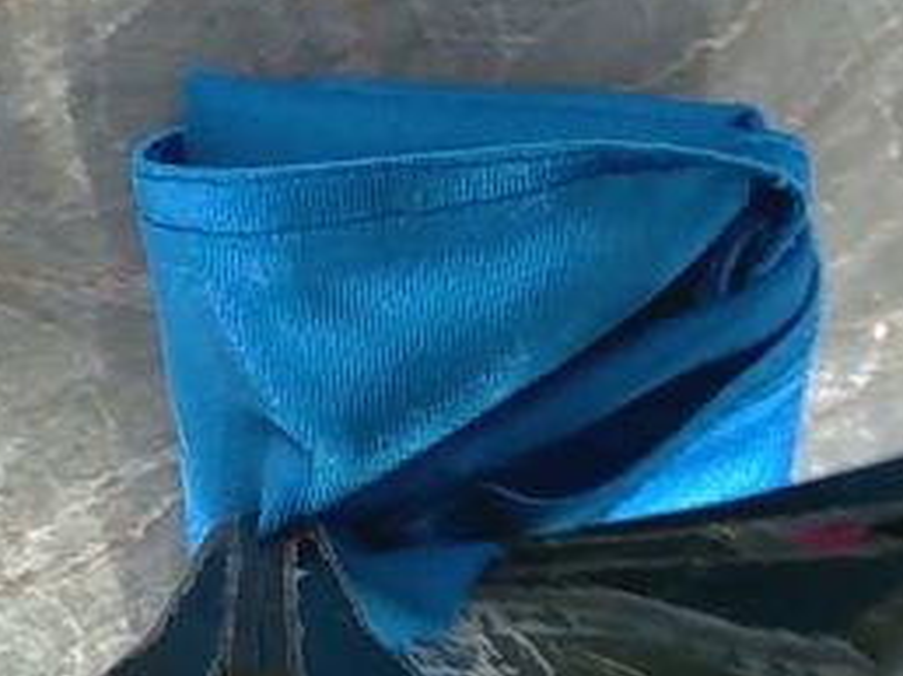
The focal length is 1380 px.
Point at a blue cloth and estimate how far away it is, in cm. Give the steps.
Location: (474, 320)
Edge pixels: (457, 611), (485, 93)
Size in pixels = sqrt((485 - 457)^2 + (611 - 93)^2) = 519 px
Real size ≈ 5.4 cm
Depth = focal length * real size / size in pixels = 1380 * 5.4 / 519 = 14.4 cm
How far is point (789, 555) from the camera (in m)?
0.113
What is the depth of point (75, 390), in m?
0.160
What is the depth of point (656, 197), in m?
0.134
